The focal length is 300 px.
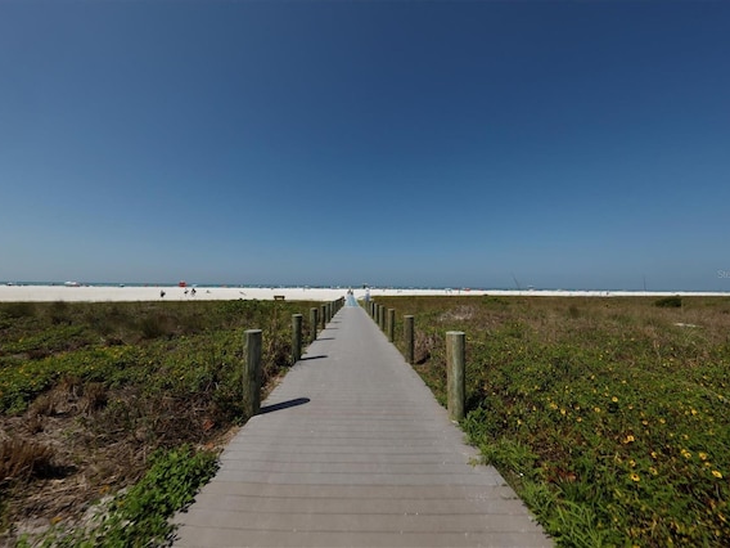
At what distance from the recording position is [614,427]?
3999 millimetres

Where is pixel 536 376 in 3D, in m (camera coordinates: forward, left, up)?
(5.92, -3.31, -2.01)

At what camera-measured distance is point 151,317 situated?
15.0 meters

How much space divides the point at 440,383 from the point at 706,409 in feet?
12.2

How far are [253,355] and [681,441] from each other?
562 cm

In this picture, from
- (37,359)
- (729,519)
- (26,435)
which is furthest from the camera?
(37,359)

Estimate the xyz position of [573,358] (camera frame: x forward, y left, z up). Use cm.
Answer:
(709, -481, -198)

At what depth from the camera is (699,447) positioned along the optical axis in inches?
135

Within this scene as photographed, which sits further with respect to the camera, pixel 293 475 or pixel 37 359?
pixel 37 359

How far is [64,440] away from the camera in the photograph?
12.7 ft

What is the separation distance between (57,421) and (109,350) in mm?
3692

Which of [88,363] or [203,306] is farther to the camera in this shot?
[203,306]

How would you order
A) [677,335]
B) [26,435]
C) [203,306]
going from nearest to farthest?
[26,435]
[677,335]
[203,306]

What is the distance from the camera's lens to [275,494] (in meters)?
2.90

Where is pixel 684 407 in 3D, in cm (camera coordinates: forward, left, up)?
(431, -441, -186)

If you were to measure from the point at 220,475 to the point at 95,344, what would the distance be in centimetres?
1041

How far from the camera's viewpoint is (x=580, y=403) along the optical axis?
15.1 feet

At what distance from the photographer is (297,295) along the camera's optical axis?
5196 cm

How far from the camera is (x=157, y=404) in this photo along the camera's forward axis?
4.47 metres

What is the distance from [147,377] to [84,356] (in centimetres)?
264

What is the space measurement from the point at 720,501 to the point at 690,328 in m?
14.3

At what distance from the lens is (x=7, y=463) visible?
2.91 meters

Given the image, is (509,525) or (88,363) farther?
(88,363)
